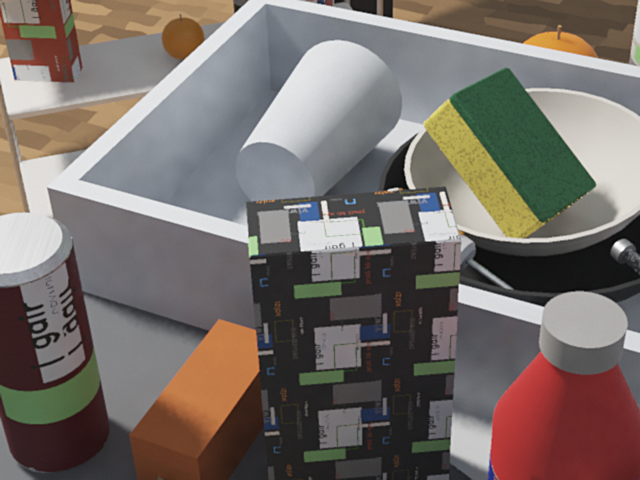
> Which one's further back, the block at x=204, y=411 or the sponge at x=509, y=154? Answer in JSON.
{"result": "sponge"}
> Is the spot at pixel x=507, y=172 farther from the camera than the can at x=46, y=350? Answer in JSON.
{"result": true}
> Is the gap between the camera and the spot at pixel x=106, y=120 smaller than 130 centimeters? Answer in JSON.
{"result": false}
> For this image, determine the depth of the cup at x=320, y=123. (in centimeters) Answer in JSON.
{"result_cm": 74.8}
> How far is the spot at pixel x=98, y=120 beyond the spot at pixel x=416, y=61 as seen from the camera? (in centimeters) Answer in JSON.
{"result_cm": 117.3}
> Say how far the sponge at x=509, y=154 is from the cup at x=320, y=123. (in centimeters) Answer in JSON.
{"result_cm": 12.5}
